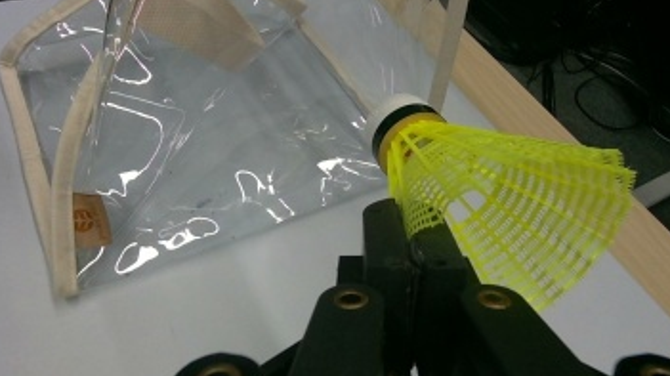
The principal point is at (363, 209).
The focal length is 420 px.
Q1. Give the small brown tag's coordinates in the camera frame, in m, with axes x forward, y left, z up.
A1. [0.234, 0.155, -0.005]

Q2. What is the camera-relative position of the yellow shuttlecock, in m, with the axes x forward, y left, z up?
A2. [0.105, -0.042, 0.003]

